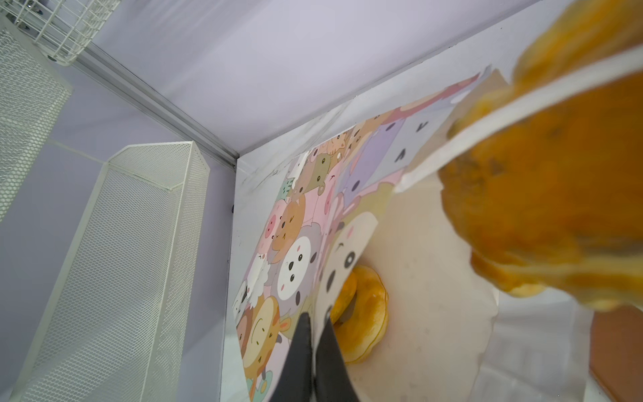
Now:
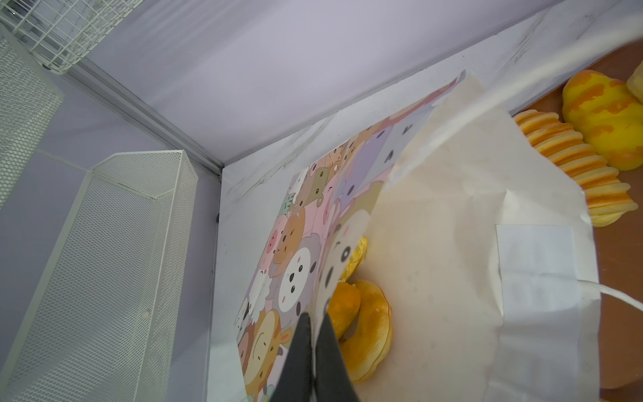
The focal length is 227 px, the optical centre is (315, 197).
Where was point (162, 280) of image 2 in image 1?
[170, 274]
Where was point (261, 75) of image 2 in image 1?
[273, 60]
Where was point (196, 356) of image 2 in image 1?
[211, 345]
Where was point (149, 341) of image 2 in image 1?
[158, 336]
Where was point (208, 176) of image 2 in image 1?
[223, 166]
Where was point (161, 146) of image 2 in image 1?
[176, 136]
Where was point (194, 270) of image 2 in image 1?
[209, 260]
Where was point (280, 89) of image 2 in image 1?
[293, 74]
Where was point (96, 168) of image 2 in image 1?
[111, 160]
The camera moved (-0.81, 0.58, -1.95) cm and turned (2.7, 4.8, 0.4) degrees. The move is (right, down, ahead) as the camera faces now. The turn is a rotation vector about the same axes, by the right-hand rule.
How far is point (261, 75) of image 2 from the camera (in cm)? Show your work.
Match in image 1: (273, 60)
Lens distortion: small, but non-square pixels can throw off triangulation
Estimated depth ~ 42.9 cm
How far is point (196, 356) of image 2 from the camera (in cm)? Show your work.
Match in image 1: (211, 345)
Lens distortion: small, but non-square pixels can throw off triangulation
Estimated depth ~ 39.1 cm
